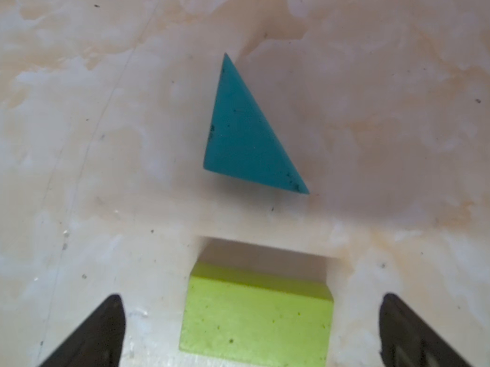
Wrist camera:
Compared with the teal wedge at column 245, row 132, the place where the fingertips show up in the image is lower.
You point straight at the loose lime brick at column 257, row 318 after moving 0.4 cm right and 3.1 cm down.
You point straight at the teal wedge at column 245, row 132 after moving 0.1 cm left and 3.8 cm up.
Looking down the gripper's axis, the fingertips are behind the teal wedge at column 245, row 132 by 4.1 cm.
